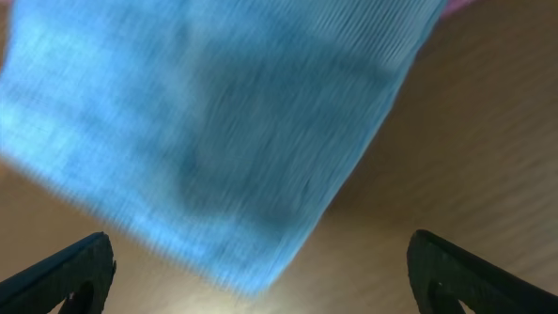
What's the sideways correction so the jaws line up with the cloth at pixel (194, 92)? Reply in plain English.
The lateral shift required before the jaws line up with the cloth at pixel (194, 92) is 27 mm left.
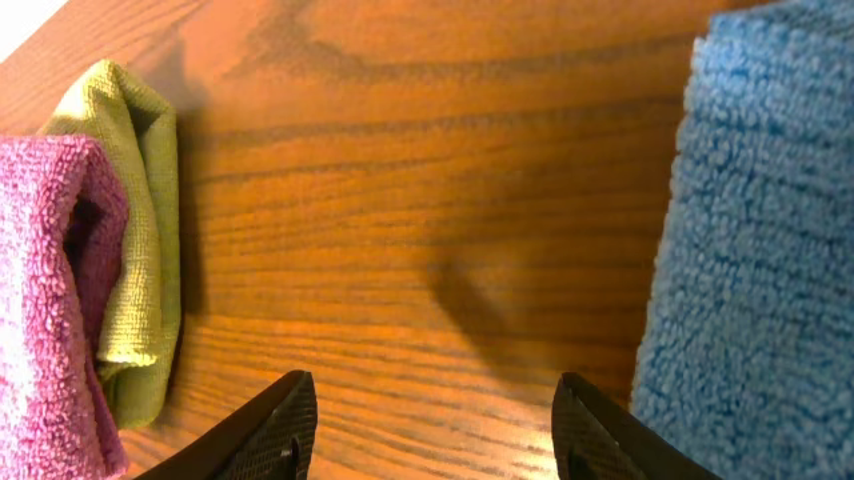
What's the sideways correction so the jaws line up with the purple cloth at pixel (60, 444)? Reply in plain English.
The lateral shift required before the jaws line up with the purple cloth at pixel (60, 444) is 134 mm left.
